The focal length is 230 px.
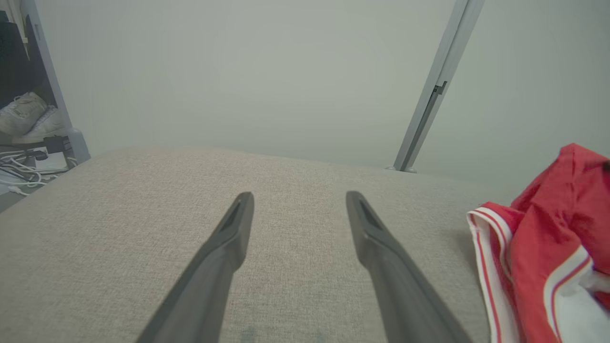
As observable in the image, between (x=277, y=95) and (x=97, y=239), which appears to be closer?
(x=97, y=239)

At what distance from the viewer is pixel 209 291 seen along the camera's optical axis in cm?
6.2

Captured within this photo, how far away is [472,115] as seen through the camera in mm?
658

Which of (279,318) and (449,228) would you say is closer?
(279,318)

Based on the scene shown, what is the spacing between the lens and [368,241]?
0.078 meters

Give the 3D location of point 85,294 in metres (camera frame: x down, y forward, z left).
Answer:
(0.082, 0.162, 0.159)

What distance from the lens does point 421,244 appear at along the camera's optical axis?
0.249 meters

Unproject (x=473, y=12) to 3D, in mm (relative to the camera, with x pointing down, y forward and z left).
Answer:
(-402, 529, -400)

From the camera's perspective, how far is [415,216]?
292mm

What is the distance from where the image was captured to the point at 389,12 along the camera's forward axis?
528 mm

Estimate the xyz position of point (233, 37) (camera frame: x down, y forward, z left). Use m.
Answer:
(-0.347, 0.554, 0.170)

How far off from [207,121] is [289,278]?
23.36 inches

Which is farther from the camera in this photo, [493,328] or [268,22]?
[268,22]

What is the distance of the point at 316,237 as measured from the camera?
23.8 centimetres

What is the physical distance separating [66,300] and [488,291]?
13.34 inches

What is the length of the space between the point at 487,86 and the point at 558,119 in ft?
0.887

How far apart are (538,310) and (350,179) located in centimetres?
24.3

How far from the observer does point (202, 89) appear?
24.24 inches

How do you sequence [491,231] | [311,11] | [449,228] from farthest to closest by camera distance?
[311,11]
[449,228]
[491,231]

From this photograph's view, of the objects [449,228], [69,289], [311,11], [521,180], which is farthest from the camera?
[521,180]

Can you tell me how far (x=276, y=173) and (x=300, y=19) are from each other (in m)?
0.411

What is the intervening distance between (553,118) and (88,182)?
42.67 inches

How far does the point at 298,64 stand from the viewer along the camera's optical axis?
58.6cm
